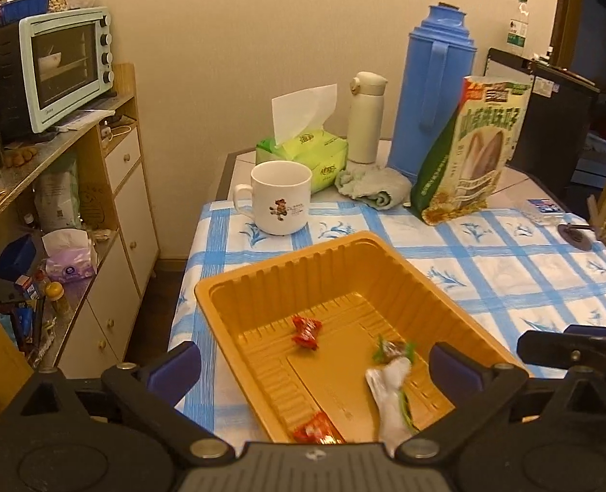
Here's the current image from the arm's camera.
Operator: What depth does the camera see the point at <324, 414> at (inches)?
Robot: Around 11.4 inches.
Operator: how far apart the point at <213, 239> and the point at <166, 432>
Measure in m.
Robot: Around 0.452 metres.
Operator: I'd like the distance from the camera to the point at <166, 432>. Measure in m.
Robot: Around 0.063 metres.
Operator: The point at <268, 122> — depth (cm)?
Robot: Around 119.5 centimetres.
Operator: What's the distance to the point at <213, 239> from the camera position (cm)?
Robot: Around 50.1 centimetres.
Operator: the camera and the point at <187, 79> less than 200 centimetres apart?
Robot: Yes.
